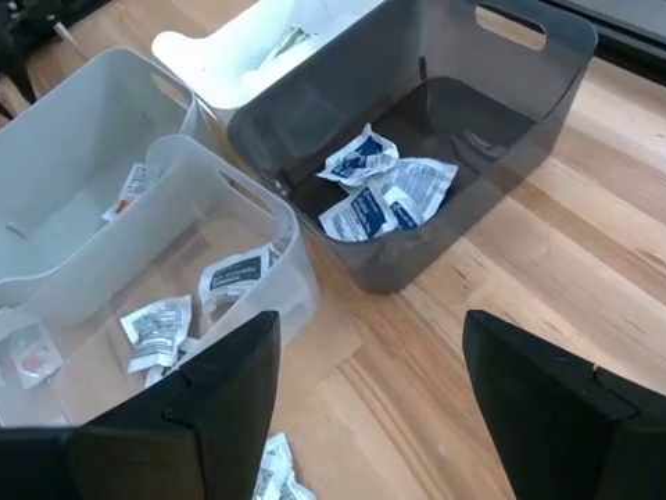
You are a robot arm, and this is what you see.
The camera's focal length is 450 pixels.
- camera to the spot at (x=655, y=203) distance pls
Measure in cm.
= 27.6
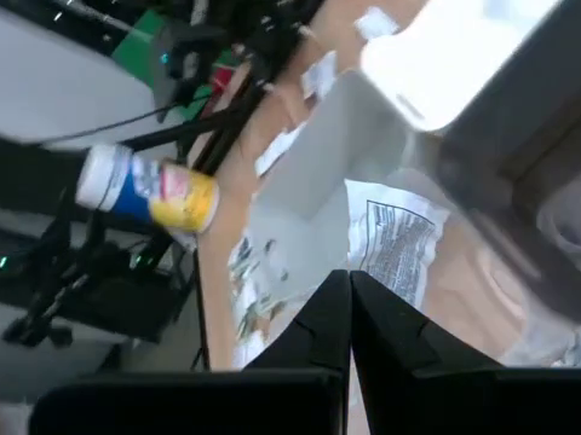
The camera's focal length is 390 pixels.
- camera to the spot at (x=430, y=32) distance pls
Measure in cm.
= 32.9
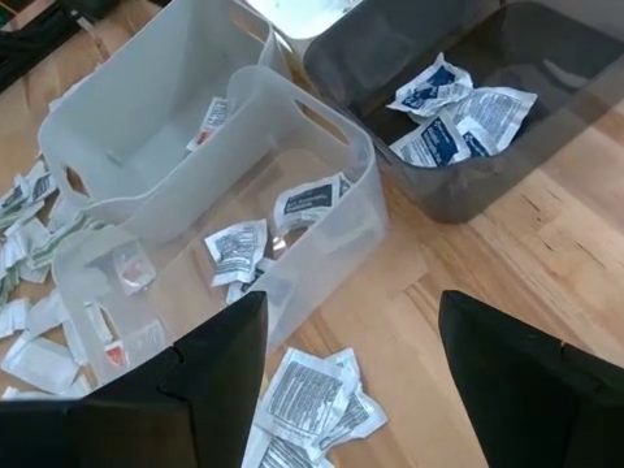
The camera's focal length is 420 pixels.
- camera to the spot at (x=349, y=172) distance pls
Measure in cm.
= 29.8
